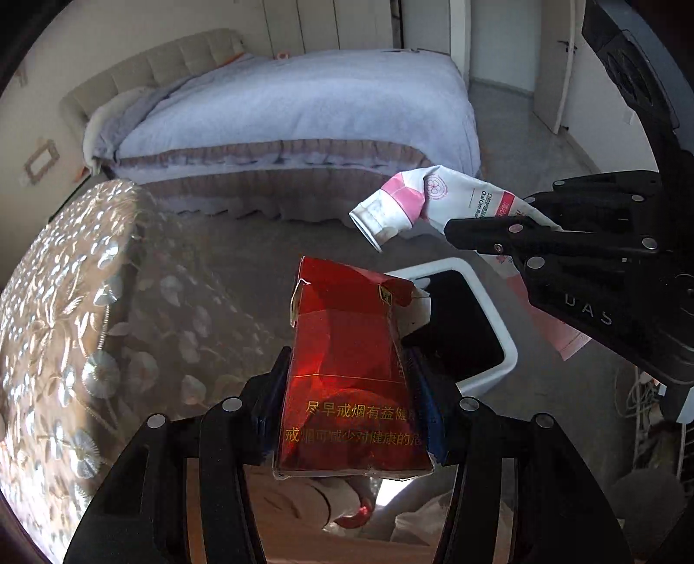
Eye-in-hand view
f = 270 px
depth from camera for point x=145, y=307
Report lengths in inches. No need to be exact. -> 5
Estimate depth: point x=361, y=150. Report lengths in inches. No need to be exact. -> 23
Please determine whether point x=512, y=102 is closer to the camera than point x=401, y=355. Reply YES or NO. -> NO
